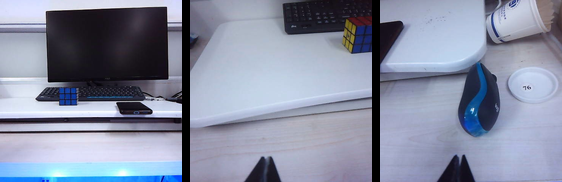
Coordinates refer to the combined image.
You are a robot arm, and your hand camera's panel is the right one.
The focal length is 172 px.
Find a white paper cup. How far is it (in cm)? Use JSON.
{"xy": [517, 21], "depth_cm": 27.1}
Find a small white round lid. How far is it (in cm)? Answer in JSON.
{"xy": [533, 84], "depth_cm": 25.1}
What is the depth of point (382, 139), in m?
0.233
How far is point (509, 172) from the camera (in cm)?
18.3
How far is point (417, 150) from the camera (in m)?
0.215
